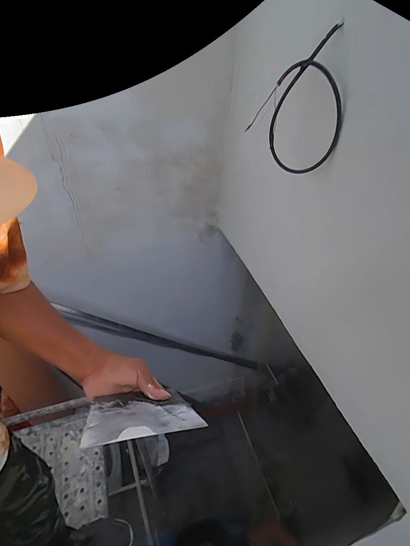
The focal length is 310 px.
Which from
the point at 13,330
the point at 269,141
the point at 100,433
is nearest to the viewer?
the point at 100,433

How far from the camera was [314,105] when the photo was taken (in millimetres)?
713

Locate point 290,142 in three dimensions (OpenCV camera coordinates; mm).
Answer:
(213, -326, 783)

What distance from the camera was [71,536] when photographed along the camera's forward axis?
885 mm

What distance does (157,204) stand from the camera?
62.75 inches

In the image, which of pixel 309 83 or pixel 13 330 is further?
pixel 309 83

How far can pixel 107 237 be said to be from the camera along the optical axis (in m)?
1.727

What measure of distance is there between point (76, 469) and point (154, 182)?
1211mm

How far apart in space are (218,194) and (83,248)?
76.7 centimetres

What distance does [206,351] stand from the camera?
283.6 centimetres

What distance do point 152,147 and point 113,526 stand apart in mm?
1382

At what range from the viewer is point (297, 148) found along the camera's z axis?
77.1 centimetres

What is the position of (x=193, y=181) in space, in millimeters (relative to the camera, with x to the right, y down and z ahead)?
(-56, -440, 1508)

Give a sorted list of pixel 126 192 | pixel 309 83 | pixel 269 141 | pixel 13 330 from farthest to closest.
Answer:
pixel 126 192 → pixel 269 141 → pixel 309 83 → pixel 13 330

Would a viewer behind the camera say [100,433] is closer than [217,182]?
Yes

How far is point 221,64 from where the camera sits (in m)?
1.237

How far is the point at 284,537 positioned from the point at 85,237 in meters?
1.966

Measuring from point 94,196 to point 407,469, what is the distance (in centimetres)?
148.5

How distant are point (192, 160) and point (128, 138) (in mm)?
290

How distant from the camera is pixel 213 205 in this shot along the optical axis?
1657 mm

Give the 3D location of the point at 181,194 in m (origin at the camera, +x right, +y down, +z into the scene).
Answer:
(-0.115, -0.390, 1.566)

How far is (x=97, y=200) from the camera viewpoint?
1482mm

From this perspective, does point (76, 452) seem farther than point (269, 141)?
Yes
